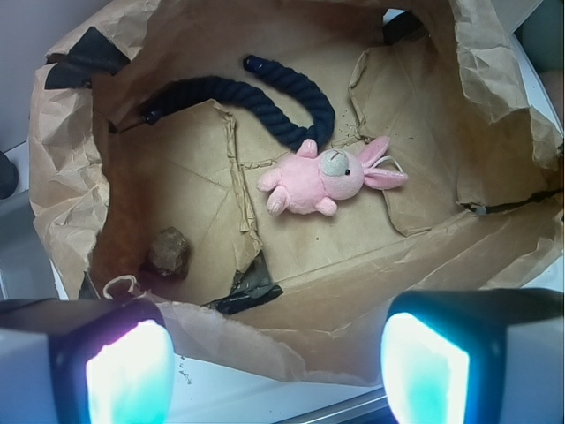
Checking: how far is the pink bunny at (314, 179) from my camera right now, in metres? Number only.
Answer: 0.200
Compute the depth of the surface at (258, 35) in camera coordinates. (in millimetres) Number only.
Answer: 223
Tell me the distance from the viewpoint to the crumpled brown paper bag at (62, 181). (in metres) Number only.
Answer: 0.129
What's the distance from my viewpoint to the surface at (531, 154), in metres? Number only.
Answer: 0.125
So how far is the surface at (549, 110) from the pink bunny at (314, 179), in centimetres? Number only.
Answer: 23.7
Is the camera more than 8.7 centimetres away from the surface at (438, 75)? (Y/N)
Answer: Y
